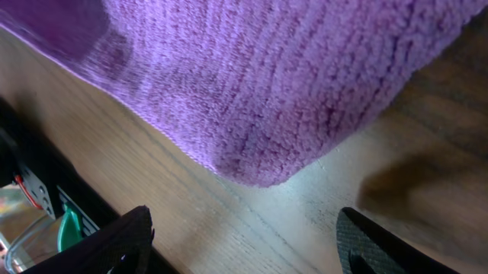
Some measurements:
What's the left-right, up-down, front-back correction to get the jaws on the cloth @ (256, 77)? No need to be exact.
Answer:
1 centimetre to the right / 5 centimetres up / 2 centimetres forward
